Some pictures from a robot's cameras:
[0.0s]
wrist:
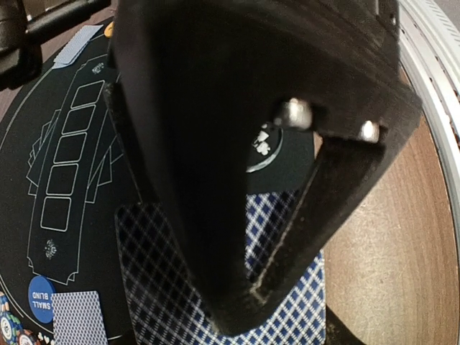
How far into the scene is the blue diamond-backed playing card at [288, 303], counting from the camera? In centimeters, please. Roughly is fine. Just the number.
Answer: 6
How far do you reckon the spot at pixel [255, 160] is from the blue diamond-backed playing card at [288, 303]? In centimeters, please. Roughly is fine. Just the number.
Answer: 12
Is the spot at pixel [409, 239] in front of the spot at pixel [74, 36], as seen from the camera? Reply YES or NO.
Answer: YES
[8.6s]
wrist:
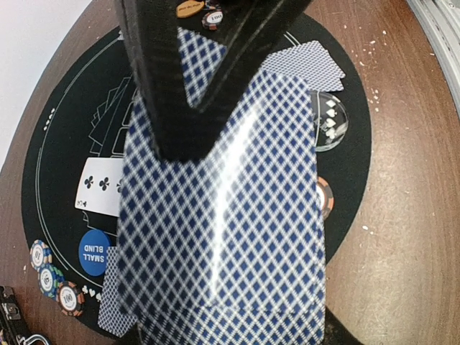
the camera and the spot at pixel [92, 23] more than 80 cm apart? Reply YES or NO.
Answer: NO
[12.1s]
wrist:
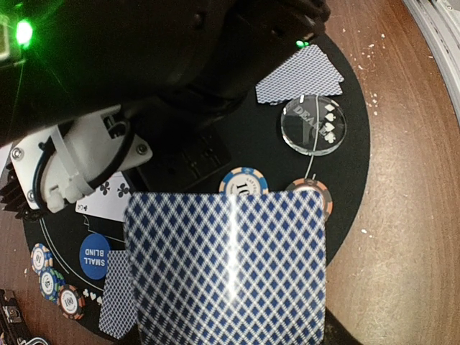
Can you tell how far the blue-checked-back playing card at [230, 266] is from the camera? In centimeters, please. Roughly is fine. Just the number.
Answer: 6
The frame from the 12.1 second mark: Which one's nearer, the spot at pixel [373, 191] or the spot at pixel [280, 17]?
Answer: spot at pixel [280, 17]
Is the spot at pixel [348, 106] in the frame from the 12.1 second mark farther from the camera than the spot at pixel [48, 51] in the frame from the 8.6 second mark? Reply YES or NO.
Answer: NO
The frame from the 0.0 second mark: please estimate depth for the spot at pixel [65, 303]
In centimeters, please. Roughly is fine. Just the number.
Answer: 16
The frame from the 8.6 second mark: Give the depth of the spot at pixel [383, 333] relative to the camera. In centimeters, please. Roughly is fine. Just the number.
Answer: 14
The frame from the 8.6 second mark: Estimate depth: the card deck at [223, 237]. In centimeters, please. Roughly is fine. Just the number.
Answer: 6
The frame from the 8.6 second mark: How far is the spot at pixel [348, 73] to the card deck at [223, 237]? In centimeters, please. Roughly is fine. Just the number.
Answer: 23
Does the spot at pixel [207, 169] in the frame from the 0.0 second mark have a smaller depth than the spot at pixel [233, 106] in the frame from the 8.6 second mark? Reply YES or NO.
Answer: YES
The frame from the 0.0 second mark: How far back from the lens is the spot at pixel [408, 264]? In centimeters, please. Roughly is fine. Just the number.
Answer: 14
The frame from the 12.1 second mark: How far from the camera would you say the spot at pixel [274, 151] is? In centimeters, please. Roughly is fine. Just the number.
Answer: 21
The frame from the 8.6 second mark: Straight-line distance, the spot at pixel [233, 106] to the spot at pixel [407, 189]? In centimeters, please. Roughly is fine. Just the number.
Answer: 18
